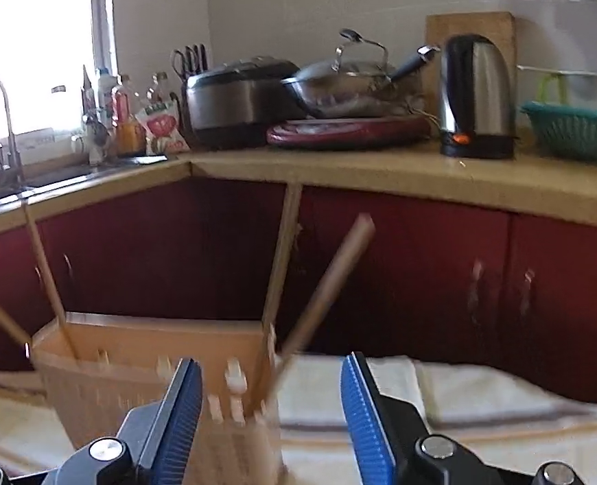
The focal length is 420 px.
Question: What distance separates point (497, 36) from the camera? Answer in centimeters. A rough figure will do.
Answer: approximately 92 cm

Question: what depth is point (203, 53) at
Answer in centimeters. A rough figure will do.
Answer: approximately 126 cm

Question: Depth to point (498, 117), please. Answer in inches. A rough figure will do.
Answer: approximately 27 in

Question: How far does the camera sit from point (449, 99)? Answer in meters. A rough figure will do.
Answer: approximately 0.70 m

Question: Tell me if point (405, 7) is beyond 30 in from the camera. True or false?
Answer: true

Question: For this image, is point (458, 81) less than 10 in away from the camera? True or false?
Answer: false

